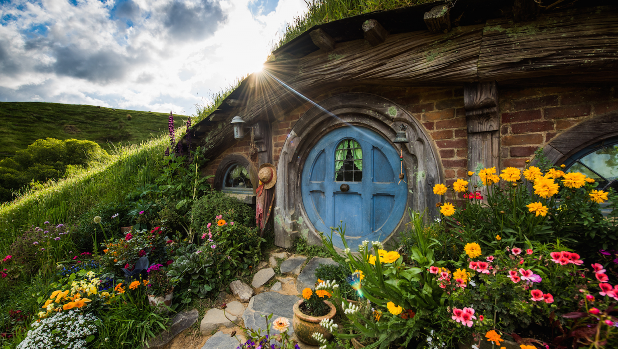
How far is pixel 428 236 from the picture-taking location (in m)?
1.55

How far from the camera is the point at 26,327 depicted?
2.19m

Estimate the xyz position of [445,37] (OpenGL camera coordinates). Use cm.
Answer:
(128, 128, -217)

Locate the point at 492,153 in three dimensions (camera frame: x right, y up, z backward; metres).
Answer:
(1.67, 0.19, -2.11)

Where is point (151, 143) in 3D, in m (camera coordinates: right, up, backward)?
(-5.41, 1.06, -7.98)

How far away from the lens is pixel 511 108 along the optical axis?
2.13 m

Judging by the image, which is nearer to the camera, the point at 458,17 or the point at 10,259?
the point at 458,17

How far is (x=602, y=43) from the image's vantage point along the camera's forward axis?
163 centimetres

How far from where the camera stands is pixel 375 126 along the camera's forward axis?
2914 mm

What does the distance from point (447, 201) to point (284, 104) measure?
255 cm

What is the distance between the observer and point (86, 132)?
22.2 meters

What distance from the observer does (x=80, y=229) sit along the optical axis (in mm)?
3797

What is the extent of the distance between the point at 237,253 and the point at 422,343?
8.01 feet

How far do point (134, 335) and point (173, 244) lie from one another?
127 cm

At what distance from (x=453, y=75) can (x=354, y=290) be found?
2.20 metres

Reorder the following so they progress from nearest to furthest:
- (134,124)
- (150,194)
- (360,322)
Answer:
1. (360,322)
2. (150,194)
3. (134,124)

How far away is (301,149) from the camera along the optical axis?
3.57 m

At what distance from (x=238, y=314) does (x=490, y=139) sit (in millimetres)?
3048

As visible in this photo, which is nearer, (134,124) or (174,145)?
(174,145)

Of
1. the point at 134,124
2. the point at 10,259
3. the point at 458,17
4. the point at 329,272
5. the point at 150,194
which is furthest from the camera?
the point at 134,124

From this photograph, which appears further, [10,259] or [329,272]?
[10,259]

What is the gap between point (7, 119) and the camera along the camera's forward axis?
2011 cm

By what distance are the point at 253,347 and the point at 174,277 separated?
1559 millimetres
